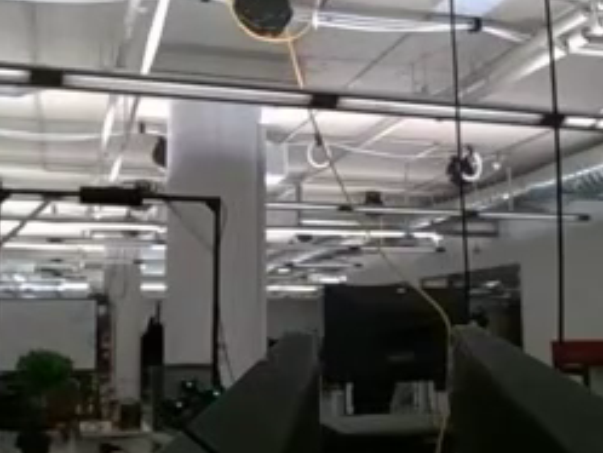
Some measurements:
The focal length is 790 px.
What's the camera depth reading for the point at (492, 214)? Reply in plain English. The distance between the lens and the point at (492, 214) is 16.7 ft.
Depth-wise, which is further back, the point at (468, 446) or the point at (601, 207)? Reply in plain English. Between the point at (601, 207) and the point at (468, 446), the one that lies farther from the camera is the point at (601, 207).
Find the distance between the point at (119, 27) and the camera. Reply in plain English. Looking through the camera, the point at (119, 27) is about 12.1 ft away.
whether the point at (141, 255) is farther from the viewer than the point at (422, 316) Yes.
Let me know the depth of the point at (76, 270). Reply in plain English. The point at (76, 270) has a depth from the camera of 14.1 ft.
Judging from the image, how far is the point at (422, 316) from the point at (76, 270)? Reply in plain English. In the real scene, the point at (422, 316) and the point at (76, 270) are separated by 8.3 ft, point to point.
